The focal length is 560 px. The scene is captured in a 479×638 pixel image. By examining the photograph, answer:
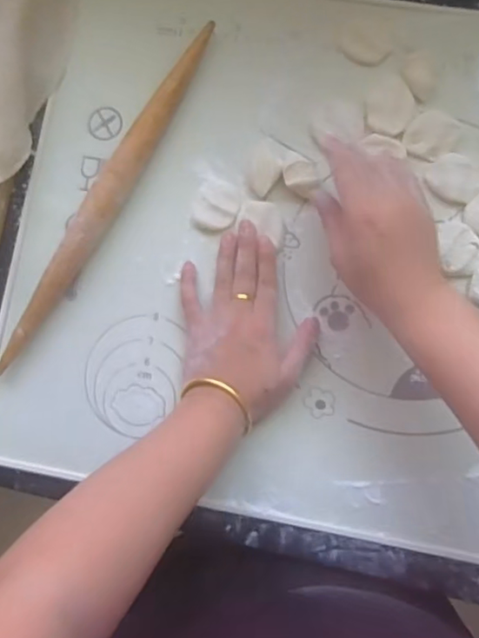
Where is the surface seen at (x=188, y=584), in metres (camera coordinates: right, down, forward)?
(-0.040, 0.208, 0.469)

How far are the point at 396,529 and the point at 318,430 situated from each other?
3.71 inches

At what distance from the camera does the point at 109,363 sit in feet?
1.562

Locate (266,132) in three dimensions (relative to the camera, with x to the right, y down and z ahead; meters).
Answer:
(0.023, -0.160, 0.469)

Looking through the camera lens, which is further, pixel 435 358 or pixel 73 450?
pixel 73 450

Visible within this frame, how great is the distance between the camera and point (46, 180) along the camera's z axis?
0.485 m

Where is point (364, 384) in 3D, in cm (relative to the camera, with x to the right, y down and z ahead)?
(10.0, 5.1, 45.6)

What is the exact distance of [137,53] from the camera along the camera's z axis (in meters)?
0.480

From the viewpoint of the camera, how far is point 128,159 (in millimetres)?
455

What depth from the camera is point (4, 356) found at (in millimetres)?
475

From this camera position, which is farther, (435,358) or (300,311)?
(300,311)

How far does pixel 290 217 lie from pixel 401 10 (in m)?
0.199

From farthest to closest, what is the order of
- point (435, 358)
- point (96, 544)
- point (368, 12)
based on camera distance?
1. point (368, 12)
2. point (435, 358)
3. point (96, 544)

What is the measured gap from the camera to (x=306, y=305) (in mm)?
461

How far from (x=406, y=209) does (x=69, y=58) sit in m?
0.330

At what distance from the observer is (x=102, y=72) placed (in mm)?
483

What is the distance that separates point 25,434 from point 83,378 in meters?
0.066

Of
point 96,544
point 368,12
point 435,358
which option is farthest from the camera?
point 368,12

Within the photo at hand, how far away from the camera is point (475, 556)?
44.0 cm

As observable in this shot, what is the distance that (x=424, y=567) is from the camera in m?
0.448

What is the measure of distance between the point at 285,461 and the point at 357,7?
38.2cm

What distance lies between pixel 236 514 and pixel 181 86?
1.164 ft
